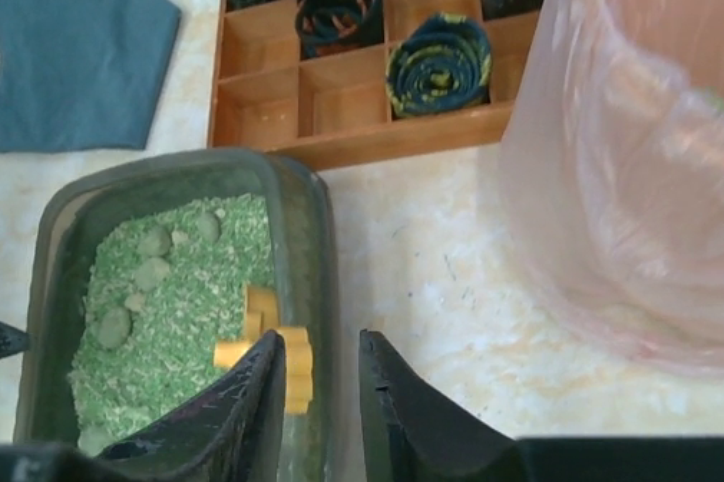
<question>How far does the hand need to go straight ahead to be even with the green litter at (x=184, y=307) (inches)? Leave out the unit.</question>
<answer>7.8</answer>
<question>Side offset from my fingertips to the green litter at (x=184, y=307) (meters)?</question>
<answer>left: 0.126</answer>
